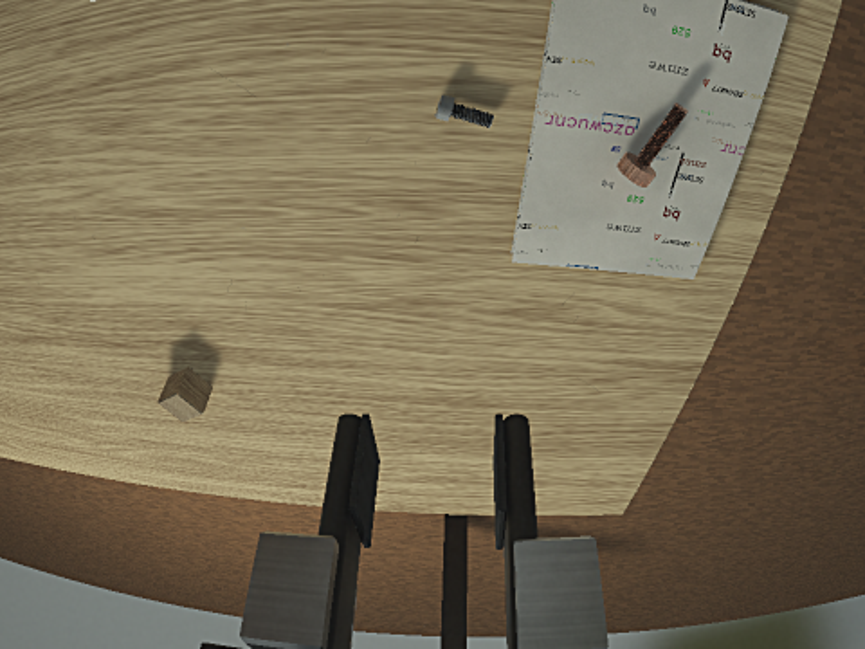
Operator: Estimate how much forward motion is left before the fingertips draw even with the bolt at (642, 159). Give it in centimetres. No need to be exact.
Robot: approx. 22 cm
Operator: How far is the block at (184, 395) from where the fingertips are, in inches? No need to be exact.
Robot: approx. 17 in
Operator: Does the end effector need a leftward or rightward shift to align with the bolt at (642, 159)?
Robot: right
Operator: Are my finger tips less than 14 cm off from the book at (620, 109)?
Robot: no
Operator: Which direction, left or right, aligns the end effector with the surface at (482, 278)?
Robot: right
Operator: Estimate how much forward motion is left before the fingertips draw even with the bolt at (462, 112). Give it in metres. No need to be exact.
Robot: approx. 0.24 m
